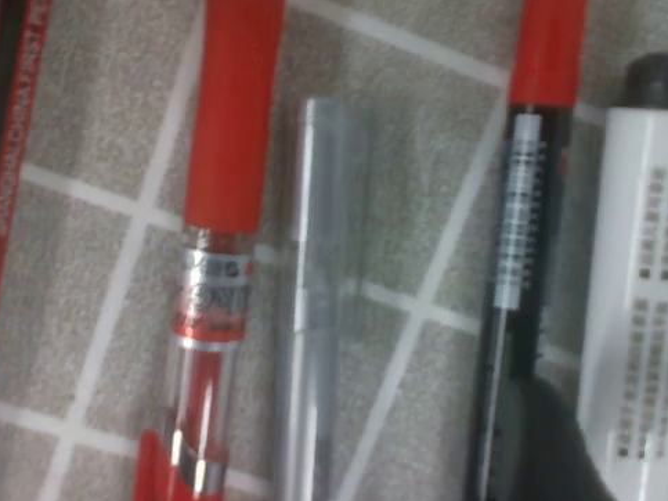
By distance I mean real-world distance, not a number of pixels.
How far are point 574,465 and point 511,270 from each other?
2.17 inches

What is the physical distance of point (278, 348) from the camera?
0.438 feet

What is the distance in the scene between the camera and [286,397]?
0.133 m

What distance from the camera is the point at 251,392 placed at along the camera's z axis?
0.456 feet

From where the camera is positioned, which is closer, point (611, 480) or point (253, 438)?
point (611, 480)

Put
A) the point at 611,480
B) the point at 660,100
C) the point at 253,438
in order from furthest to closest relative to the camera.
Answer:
the point at 253,438 → the point at 660,100 → the point at 611,480

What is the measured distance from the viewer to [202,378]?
12.8 cm

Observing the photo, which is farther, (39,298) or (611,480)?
(39,298)

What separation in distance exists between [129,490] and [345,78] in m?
0.077

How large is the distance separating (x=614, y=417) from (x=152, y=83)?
8.7 cm

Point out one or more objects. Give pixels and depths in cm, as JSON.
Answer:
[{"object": "red-and-black pen", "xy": [529, 222], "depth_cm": 12.6}, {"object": "red pen", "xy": [217, 249], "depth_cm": 12.4}, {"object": "grey pen", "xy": [314, 345], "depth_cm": 13.0}]

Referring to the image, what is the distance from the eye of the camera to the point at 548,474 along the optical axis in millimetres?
70

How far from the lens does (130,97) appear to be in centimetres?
12.9

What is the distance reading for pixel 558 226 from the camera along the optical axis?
5.01 inches

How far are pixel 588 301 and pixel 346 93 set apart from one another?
0.172ft

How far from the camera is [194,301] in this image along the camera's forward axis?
12.5cm

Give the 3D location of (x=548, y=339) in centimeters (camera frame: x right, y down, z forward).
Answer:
(3.6, 1.5, 13.9)

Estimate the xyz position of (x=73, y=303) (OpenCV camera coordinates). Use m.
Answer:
(-0.041, 0.009, 0.134)
